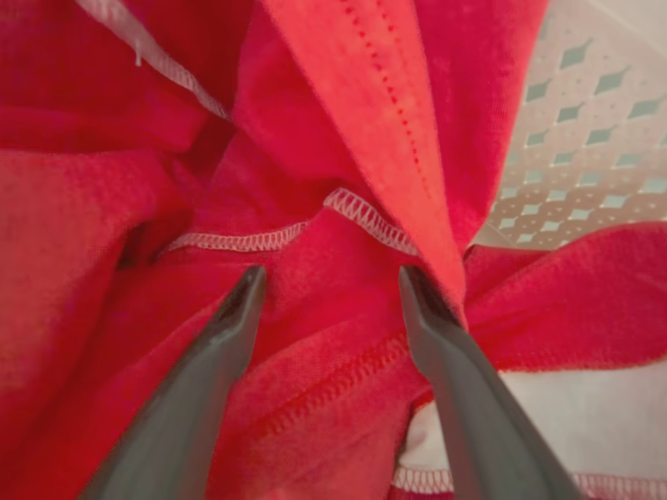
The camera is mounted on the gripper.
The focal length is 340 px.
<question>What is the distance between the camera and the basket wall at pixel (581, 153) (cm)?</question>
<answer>10.3 cm</answer>
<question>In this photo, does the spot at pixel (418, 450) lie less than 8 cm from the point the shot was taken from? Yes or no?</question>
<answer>no</answer>
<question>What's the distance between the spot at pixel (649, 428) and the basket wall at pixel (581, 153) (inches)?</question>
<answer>3.1 in</answer>
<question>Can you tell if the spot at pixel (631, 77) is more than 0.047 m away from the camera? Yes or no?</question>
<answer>yes</answer>
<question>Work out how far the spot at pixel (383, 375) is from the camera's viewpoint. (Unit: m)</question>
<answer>0.103 m</answer>
